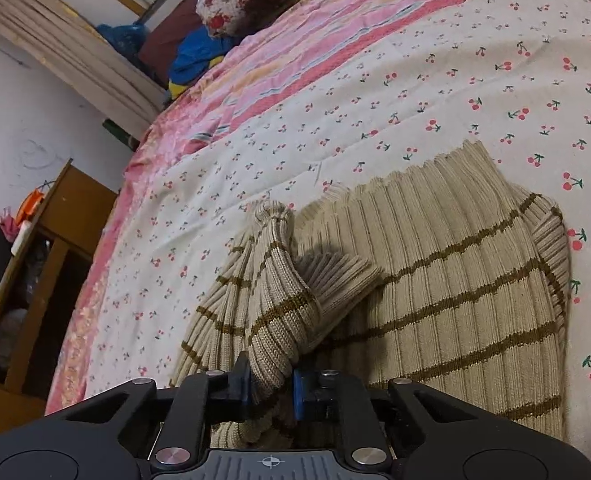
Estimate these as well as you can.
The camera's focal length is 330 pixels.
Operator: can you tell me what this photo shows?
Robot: a black gripper is pinching part of a beige ribbed knit garment with brown stripes, which is lying on a white cherry-print sheet, with a wooden shelf and some colorful cloth in the background.
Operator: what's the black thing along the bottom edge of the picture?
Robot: a robot gripper
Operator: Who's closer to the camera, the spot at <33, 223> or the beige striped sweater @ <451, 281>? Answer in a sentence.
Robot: In the depth comparison of the spot at <33, 223> and the beige striped sweater @ <451, 281>, the closer one is the beige striped sweater @ <451, 281>.
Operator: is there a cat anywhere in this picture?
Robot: no, there's no cat in view.
